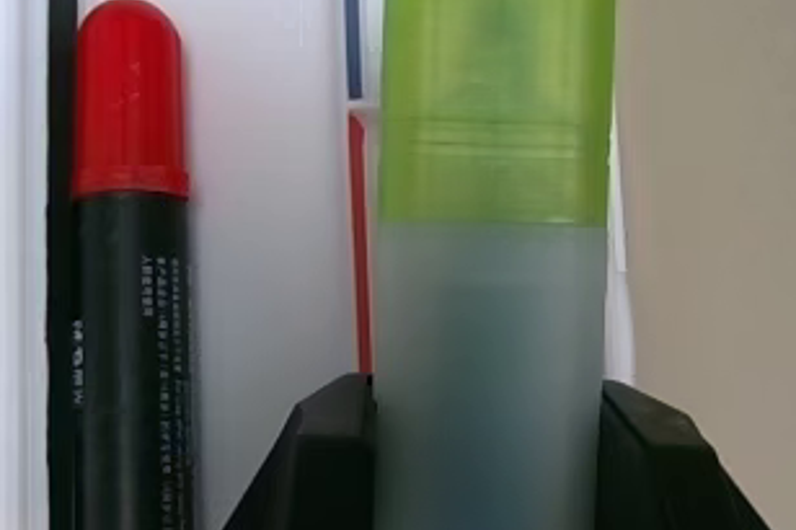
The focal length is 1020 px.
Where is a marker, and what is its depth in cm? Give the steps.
Pixel: (130, 89)
Edge pixels: (82, 415), (191, 413)
Size in pixels = √((191 − 82)² + (415 − 413)²) = 109 px
Real size ≈ 1.6 cm
Distance = focal length × real size / size in pixels = 1020 × 1.6 / 109 = 15.0 cm
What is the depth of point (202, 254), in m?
0.160
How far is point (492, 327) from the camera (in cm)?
10.6
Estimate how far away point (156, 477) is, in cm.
14.8
